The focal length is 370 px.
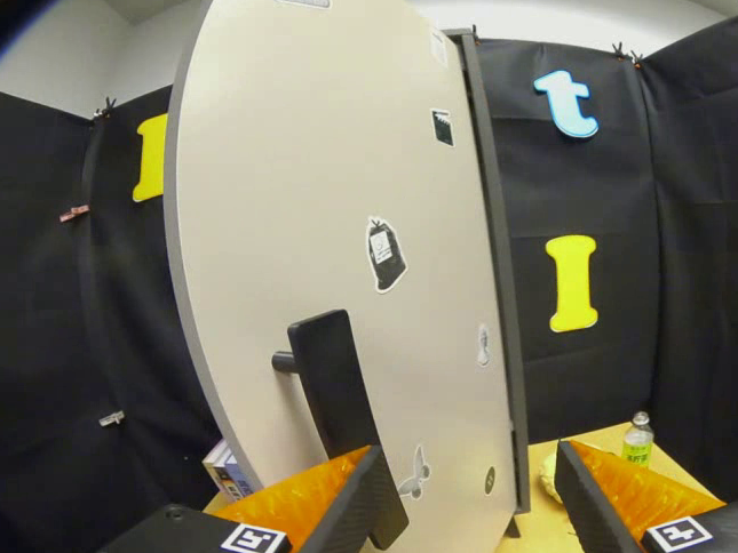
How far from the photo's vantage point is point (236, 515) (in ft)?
0.285

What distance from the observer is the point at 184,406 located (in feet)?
2.813

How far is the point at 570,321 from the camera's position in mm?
894

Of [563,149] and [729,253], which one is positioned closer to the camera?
[729,253]

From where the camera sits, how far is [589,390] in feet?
2.969

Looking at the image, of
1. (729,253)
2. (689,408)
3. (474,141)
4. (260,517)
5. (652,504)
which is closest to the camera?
(652,504)

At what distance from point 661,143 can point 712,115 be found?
221 mm

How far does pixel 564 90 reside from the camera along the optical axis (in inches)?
33.28

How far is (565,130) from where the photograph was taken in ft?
2.790

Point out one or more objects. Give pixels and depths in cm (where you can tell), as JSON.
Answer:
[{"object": "small clear bottle", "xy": [637, 439]}, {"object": "black bar handle", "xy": [335, 397]}, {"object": "shoe cabinet door", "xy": [320, 213]}, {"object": "box", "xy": [229, 466], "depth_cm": 56.0}]

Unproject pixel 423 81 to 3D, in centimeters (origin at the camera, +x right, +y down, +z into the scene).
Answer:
(3.8, -20.7, 30.1)

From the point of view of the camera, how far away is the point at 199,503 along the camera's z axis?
0.848m

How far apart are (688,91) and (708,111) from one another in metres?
0.110

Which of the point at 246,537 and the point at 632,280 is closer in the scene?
the point at 246,537

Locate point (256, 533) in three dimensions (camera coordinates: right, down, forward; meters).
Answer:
(-0.035, 0.072, 0.072)

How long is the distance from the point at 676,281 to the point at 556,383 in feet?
1.638

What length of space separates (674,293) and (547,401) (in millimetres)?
532

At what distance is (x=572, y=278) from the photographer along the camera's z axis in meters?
0.884
